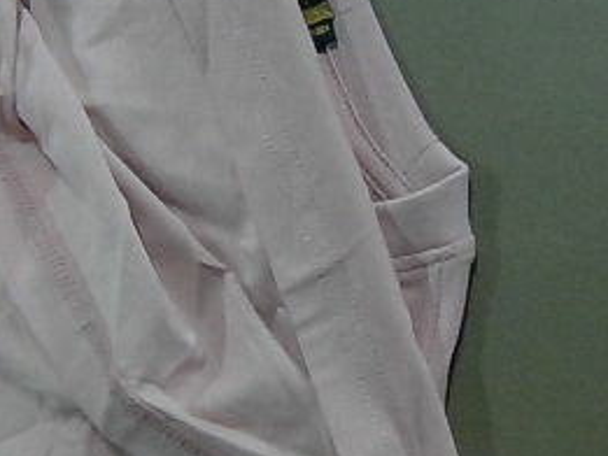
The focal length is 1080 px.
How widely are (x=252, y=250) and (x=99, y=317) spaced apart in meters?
0.053

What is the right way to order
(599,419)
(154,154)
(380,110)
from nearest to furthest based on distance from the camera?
(599,419)
(380,110)
(154,154)

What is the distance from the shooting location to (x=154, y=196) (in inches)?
13.10

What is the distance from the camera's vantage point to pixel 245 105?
32.2 centimetres

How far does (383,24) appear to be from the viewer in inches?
12.21

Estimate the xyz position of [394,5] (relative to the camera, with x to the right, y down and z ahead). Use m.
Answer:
(0.026, -0.063, 0.309)

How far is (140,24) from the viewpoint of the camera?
1.112 feet

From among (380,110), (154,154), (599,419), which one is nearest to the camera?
(599,419)

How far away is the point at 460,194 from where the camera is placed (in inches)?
11.66

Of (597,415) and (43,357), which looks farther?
(43,357)

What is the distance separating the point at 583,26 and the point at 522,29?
1.7 centimetres

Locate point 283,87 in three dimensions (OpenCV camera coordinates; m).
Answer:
(-0.006, -0.041, 0.317)

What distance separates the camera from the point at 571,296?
11.17 inches

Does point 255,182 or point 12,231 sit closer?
point 255,182

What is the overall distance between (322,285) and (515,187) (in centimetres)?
6.2

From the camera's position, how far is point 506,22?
0.973 feet

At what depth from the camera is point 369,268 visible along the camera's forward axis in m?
0.303

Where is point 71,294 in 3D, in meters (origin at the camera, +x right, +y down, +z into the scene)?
(-0.071, 0.021, 0.338)

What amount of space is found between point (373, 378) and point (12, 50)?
0.158m

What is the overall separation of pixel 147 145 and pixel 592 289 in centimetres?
14.1

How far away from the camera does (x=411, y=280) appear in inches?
11.86

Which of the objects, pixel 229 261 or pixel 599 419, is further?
pixel 229 261

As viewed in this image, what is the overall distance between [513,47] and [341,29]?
0.168 ft
